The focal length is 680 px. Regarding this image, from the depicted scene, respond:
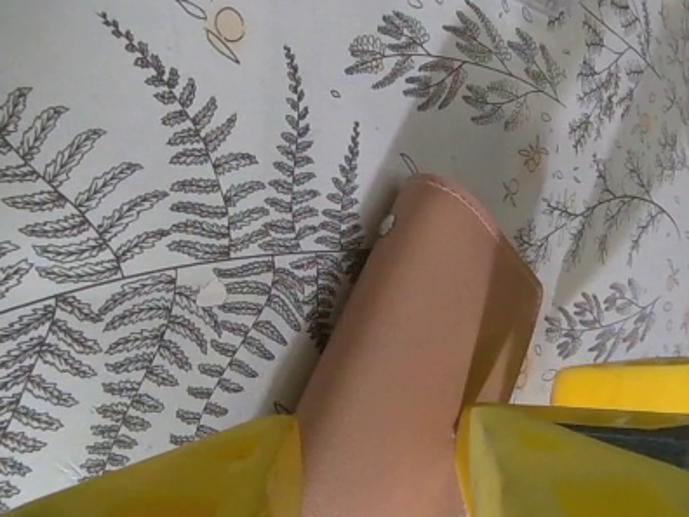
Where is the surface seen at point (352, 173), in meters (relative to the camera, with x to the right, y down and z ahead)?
(0.002, -0.022, 0.174)

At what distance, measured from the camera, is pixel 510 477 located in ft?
0.24

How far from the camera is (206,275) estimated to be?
0.15m

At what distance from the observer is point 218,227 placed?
0.487ft

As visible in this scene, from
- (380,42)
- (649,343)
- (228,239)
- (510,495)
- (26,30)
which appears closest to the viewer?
(510,495)

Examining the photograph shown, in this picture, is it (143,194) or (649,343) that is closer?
(143,194)

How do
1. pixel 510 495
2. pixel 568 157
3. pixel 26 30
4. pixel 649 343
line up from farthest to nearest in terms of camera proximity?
pixel 649 343 > pixel 568 157 > pixel 26 30 > pixel 510 495

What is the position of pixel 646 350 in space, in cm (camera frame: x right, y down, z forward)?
(14.6, 4.5, 32.7)

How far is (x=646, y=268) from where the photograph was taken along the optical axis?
0.32 meters

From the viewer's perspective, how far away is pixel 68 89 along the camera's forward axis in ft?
0.40

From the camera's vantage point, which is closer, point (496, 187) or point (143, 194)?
point (143, 194)

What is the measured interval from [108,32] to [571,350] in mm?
214

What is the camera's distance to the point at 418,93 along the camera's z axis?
0.19m

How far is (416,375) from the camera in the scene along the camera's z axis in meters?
0.17

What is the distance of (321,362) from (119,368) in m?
0.05

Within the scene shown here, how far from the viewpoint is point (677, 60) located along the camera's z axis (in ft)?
1.02

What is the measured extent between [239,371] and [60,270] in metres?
0.05

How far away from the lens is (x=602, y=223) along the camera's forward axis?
0.28 m

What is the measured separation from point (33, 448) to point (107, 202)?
0.152ft

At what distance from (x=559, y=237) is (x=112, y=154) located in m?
0.18

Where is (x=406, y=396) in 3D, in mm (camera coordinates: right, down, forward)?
(16, 34, 173)
